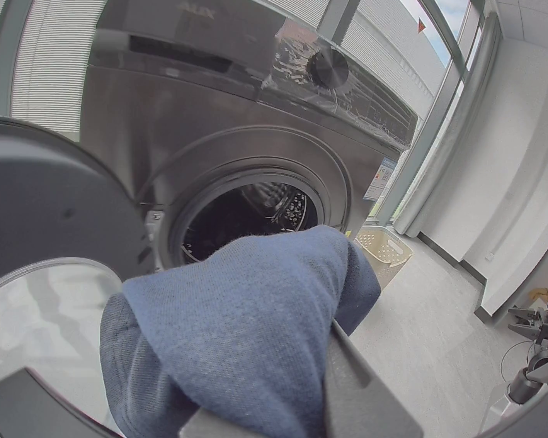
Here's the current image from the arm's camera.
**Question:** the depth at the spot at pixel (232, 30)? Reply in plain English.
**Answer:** It's 6.6 inches away.

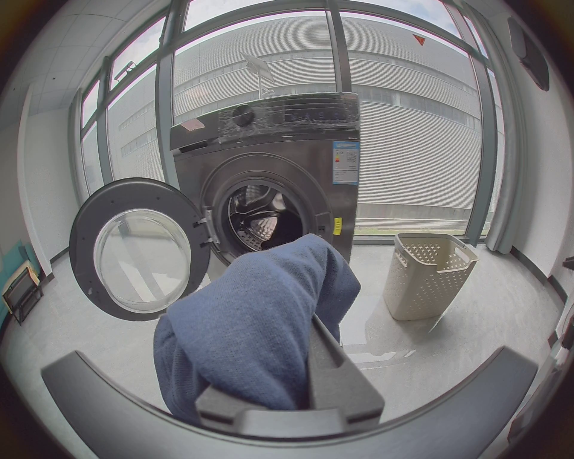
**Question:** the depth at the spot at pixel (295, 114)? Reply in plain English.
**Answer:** It's 12.8 inches away.

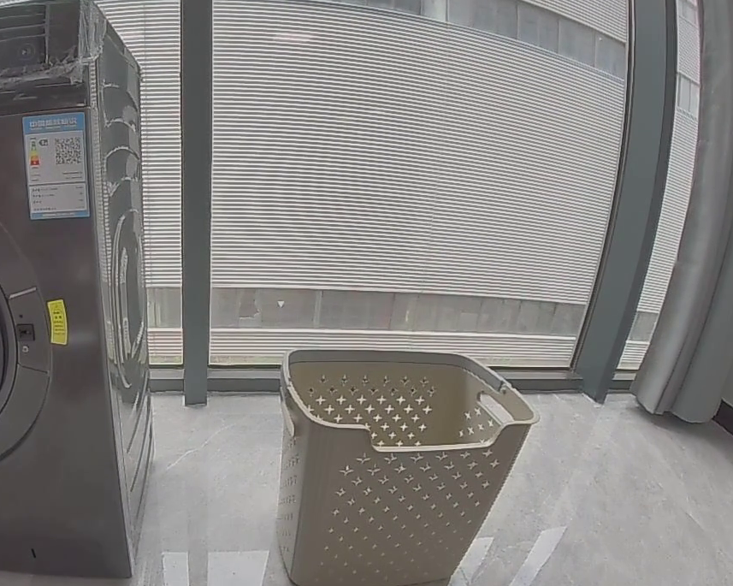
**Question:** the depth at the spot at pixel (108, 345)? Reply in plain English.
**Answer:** It's 17.8 inches away.

